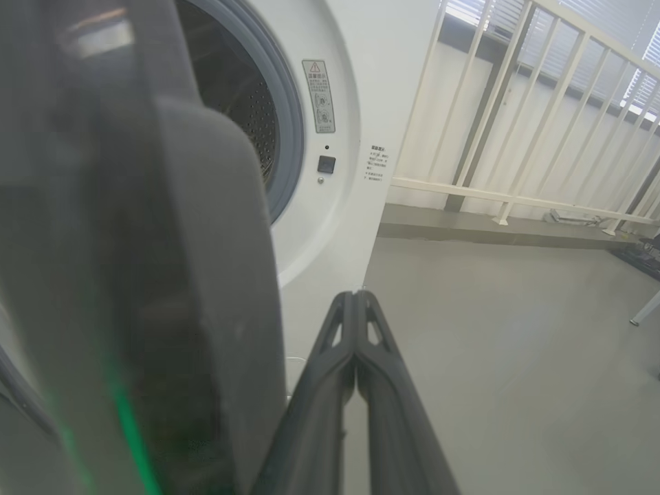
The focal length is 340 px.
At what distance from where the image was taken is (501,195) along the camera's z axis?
154.0 cm

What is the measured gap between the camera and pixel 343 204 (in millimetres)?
473

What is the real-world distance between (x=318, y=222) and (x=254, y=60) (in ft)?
0.699

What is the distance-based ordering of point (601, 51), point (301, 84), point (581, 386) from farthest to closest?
point (601, 51) → point (581, 386) → point (301, 84)

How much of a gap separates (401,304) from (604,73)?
4.329 feet

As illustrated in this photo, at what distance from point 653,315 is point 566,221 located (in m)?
0.653

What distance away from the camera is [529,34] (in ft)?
3.874

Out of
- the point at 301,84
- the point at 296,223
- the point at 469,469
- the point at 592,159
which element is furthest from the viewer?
the point at 592,159

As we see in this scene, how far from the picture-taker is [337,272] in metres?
0.524

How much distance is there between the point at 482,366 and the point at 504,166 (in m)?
1.028

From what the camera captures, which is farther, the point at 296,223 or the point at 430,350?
the point at 430,350

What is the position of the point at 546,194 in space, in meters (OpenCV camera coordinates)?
(1.064, -0.259, 1.583)

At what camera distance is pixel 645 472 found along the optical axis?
63.1cm

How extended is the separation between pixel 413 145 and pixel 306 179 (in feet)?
3.589

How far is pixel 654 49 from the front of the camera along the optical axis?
1441 millimetres

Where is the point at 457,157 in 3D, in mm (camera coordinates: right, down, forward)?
(569, -407, 1480)

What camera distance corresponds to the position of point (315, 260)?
1.640ft

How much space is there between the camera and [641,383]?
866mm

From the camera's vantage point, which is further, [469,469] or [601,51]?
[601,51]

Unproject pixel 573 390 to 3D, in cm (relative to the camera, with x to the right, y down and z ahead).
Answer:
(61.2, 36.3, 80.9)

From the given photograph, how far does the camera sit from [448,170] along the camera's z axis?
1506 millimetres

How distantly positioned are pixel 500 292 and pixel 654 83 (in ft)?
4.080

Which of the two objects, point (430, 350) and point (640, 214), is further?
point (640, 214)
